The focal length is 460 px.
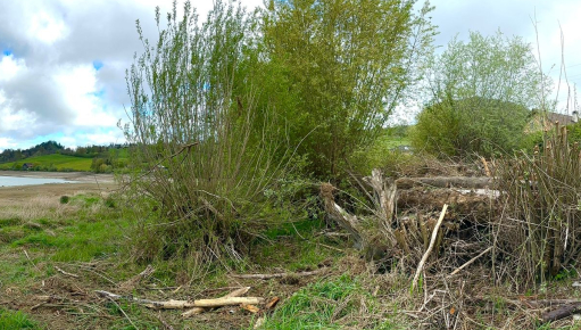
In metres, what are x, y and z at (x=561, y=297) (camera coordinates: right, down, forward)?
(2.66, 1.30, 4.52)

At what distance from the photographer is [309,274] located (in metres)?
5.90

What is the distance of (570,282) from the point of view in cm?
476

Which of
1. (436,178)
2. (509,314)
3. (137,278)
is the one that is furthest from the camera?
(436,178)

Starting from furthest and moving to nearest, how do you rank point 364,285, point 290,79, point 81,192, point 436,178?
point 81,192, point 290,79, point 436,178, point 364,285

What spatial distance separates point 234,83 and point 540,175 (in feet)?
15.5

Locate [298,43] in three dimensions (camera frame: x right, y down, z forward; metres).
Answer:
(0.17, -2.59, 10.07)

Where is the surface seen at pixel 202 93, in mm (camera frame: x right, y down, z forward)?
(-1299, -1052, 6945)

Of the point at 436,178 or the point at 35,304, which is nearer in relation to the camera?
the point at 35,304

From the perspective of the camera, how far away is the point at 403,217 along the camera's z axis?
586cm

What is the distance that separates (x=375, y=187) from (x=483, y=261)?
2.24 m

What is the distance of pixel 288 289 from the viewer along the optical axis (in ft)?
18.1

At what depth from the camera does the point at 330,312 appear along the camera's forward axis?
4580 mm

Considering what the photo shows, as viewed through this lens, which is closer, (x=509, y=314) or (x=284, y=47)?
(x=509, y=314)

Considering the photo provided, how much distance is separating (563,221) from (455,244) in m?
1.14

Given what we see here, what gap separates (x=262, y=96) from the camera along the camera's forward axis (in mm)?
7973

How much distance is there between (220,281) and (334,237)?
2456 millimetres

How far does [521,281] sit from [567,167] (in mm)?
1311

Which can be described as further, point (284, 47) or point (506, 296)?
point (284, 47)

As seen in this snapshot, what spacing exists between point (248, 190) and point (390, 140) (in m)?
4.96

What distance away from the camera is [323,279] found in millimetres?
5576

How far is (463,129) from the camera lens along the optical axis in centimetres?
1489

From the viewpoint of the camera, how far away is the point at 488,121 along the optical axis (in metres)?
14.3
